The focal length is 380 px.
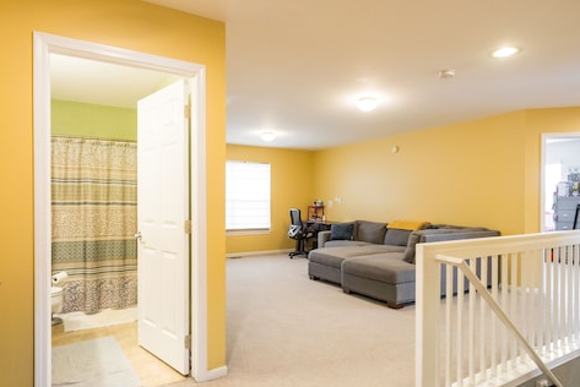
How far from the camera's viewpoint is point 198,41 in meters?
2.49

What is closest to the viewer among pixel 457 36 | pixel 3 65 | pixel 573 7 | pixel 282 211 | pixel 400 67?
pixel 3 65

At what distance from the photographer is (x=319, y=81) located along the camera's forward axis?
3848 millimetres

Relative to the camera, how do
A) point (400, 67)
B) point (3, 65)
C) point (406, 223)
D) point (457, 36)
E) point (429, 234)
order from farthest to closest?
point (406, 223), point (429, 234), point (400, 67), point (457, 36), point (3, 65)

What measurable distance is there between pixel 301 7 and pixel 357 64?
1.10 metres

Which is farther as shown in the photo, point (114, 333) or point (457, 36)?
point (114, 333)

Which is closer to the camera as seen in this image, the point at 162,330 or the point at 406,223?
the point at 162,330

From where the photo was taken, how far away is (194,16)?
2.48 meters

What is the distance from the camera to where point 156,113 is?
2.90m

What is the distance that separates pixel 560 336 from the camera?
9.43ft

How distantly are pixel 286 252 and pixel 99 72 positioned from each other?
5913 mm

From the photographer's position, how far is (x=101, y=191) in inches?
169

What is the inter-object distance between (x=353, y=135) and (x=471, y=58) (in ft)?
12.7

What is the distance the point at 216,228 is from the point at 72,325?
221 cm

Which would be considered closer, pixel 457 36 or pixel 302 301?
pixel 457 36

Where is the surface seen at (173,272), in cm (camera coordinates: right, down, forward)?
(-80, 55, 265)

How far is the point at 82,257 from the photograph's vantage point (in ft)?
13.6

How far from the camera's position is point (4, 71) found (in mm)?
1944

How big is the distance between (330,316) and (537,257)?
194cm

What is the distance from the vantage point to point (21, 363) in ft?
6.38

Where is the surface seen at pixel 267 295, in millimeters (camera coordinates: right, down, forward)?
(-272, 1276, 4728)

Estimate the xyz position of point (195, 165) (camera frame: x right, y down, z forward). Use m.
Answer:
(-0.60, -0.17, 2.47)

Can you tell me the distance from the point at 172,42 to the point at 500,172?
179 inches
